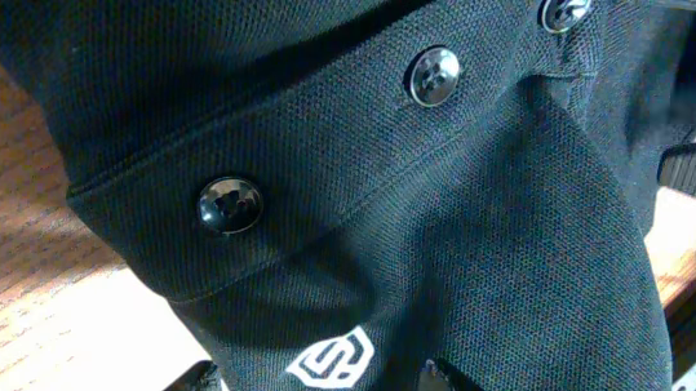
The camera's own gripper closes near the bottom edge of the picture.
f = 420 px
1. How far must you still advance to be level with the black shirt at x=500, y=258 (mm)? Roughly is fine. Reply in plain English.
19 millimetres or so.
2. to point at the buttoned placket at x=292, y=168 how must the gripper move in left right and up down
[mm] Roughly is fine. Reply in plain English.
5 millimetres to the left and 49 millimetres up, then it's aligned.
3. Find the gripper-frame vertical offset from the pointing axis to the black shirt at x=500, y=258. [mm] Roughly is fine. Reply in plain English.
Target offset 21 millimetres up.
4. Lateral offset, tool tip to the black shirt at x=500, y=258 (mm)? Roughly is fine. Reply in plain English.
Roughly 45 millimetres to the right.
